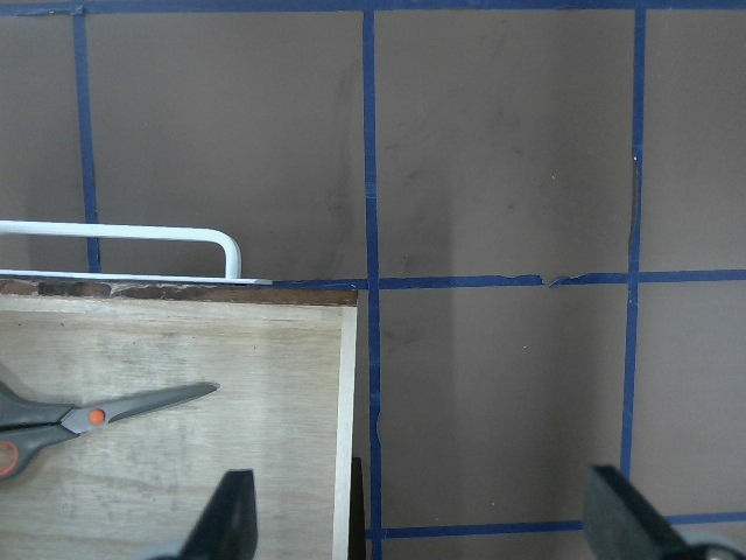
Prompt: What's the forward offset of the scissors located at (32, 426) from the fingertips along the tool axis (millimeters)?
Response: 184 millimeters

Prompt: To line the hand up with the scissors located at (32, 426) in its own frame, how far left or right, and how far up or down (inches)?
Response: Left: 9.2 inches, then down: 2.1 inches

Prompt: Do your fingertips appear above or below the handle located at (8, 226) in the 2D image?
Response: Below

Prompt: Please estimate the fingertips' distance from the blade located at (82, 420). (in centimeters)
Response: 28.0 centimeters

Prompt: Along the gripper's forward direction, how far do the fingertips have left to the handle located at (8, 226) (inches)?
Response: 6.6 inches

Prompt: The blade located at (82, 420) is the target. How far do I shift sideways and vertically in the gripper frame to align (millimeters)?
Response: Left: 203 millimeters, then down: 50 millimeters

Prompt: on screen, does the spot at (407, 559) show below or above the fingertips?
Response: Below

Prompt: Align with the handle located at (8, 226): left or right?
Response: Left

